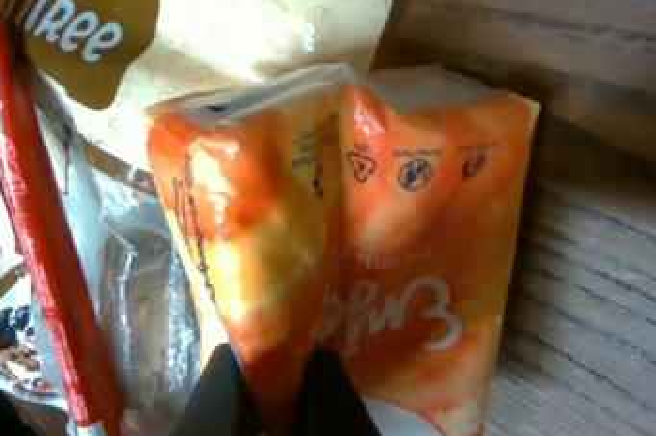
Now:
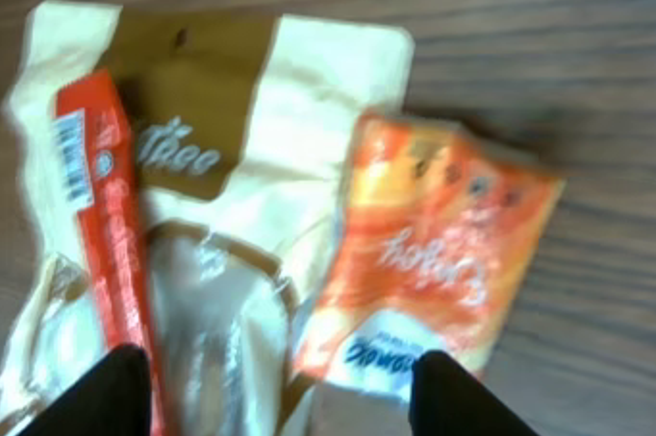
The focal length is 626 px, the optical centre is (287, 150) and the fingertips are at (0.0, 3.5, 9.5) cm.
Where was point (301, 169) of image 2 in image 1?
[223, 71]
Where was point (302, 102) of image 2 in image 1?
out of view
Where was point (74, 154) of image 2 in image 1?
out of view
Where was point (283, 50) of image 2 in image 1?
out of view
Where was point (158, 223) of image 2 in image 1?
[61, 122]
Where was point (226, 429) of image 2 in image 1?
[171, 371]
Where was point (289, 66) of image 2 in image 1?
out of view
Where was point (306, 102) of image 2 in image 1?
out of view
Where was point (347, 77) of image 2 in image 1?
out of view
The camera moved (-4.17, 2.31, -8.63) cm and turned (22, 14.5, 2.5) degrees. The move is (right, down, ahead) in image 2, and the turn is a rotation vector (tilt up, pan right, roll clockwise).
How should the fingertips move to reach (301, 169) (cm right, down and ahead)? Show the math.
Same point in image 1: (223, 71)
Lens distortion: small
With the camera's turn undone = (223, 71) rotated by (-22, -14.5, -2.5) degrees = (51, 326)
Parallax in x = 51 - 301 = -250 px
Pixels from centre = 51 - 287 = -236 px
Depth = (focal length * move right - pixels from centre * move ahead) / parallax = (626 * (-4.17) - (-236) * (-8.63)) / (-250) = (-2610.42 - 2036.68) / (-250) = -4647.1 / (-250) = 18.6 cm
Right of the camera = (x - centre x) * depth / focal length = (301 - 287) * 18.6 / 626 = 0.4 cm
Down from the camera = (y - centre y) * depth / focal length = (169 - 150) * 18.6 / 626 = 0.6 cm
Offset = (right, down, depth) - fingertips = (0.4, 0.6, 18.6) - (0.0, 3.5, 9.5) = (0.4, -2.9, 9.1) cm
Between the fingers? no
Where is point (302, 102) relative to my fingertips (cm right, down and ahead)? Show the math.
Same point in image 1: out of view, so can't triangulate
Depth ≈ 19.2 cm
Right of the camera = (x - centre x) * depth / focal length = (302 - 287) * 19.2 / 626 = 0.5 cm
Down from the camera = (y - centre y) * depth / focal length = (102 - 150) * 19.2 / 626 = -1.5 cm
Offset = (right, down, depth) - fingertips = (0.5, -1.5, 19.2) - (0.0, 3.5, 9.5) = (0.5, -5.0, 9.7) cm
Between the fingers? no
